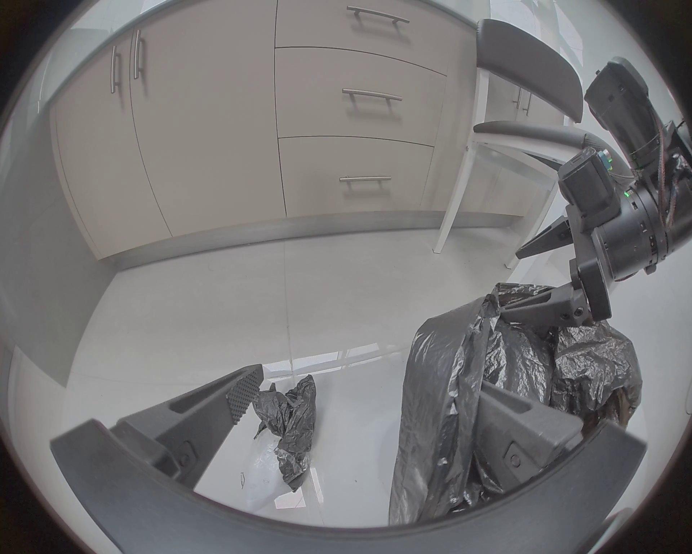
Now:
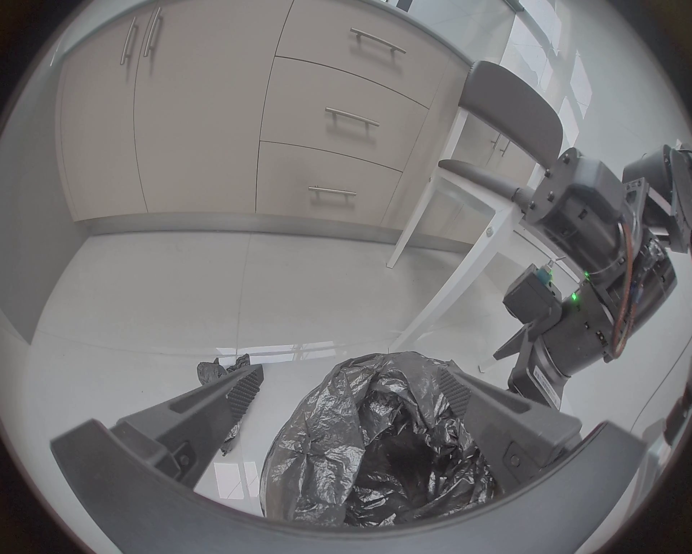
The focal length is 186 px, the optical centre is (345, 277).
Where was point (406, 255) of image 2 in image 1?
[451, 238]
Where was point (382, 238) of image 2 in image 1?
[423, 223]
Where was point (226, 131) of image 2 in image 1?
[240, 135]
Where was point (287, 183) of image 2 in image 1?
[316, 179]
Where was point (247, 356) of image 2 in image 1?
[310, 378]
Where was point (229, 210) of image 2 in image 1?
[258, 218]
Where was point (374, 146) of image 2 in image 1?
[400, 123]
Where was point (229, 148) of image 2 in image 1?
[247, 153]
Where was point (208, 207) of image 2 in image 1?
[235, 220]
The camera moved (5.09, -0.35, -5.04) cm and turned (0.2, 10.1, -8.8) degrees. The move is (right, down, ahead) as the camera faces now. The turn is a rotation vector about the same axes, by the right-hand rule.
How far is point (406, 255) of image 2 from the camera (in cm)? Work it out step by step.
Same point in image 1: (451, 238)
Lens distortion: too large to triangulate
Estimated depth ≈ 83.7 cm
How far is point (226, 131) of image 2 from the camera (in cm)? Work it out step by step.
Same point in image 1: (240, 135)
Lens distortion: too large to triangulate
Estimated depth ≈ 34.7 cm
